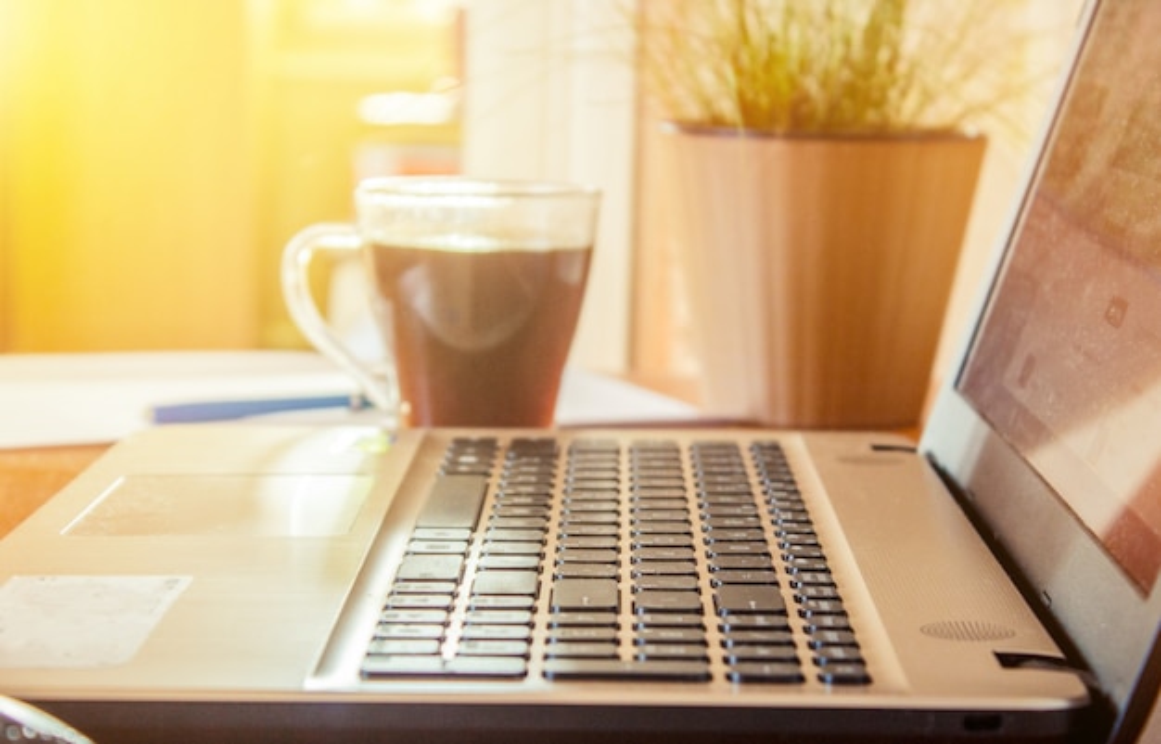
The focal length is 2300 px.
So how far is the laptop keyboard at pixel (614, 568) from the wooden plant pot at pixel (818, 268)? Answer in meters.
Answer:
0.268 metres
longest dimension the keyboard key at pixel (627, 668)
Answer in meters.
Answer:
0.037 metres
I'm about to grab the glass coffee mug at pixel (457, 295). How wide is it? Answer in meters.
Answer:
0.101 metres
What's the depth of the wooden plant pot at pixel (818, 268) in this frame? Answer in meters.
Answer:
0.829 metres
